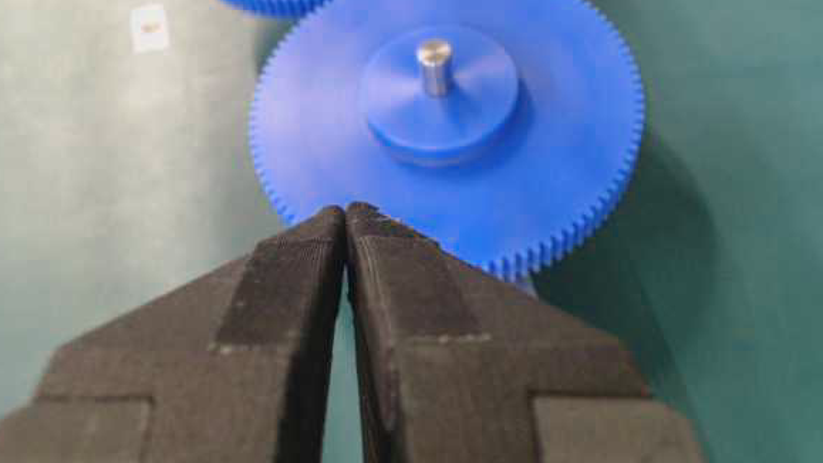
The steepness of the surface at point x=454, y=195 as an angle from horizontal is 3°.
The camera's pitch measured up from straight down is 31°.
